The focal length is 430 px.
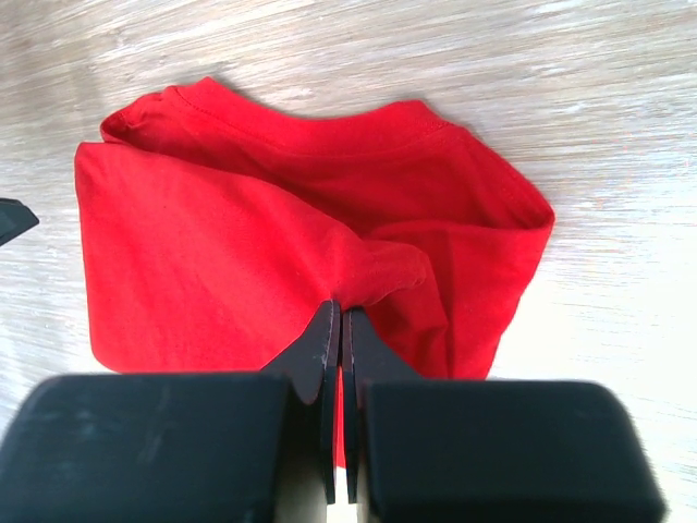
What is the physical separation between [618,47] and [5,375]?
0.675 meters

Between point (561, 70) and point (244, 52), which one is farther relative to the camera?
point (244, 52)

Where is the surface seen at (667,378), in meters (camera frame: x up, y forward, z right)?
(-0.054, 0.192, 0.144)

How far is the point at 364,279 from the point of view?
151 millimetres

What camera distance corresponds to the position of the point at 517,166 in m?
0.194

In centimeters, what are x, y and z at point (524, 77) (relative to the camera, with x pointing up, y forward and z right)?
(7.9, 18.3, 7.5)

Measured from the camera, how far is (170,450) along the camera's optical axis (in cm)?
3.1

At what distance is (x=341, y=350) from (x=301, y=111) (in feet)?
0.552

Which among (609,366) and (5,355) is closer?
(609,366)

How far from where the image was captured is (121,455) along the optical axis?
0.031 m

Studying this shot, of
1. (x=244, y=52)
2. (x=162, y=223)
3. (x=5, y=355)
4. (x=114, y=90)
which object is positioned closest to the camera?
(x=244, y=52)

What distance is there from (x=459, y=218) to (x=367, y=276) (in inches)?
2.91

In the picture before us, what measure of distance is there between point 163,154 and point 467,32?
0.193 m

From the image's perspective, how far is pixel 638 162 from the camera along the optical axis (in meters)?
0.173

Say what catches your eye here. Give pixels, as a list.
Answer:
- red shirt (219, 263)

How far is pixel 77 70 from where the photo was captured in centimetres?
30.6

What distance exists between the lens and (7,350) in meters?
0.497

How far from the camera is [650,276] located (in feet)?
0.601
